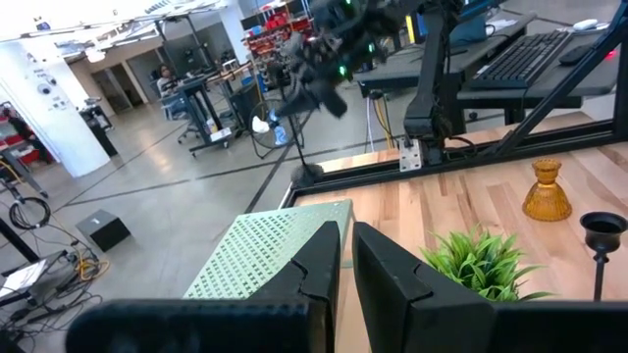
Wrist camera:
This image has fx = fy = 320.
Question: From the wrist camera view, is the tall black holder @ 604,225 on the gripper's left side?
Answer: Nope.

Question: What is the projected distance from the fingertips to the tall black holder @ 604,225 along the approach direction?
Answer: 15.9 cm along the approach axis.

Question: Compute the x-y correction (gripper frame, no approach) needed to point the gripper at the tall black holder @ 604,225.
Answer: It's 25.1 cm to the right and 8.1 cm down in the gripper's frame.

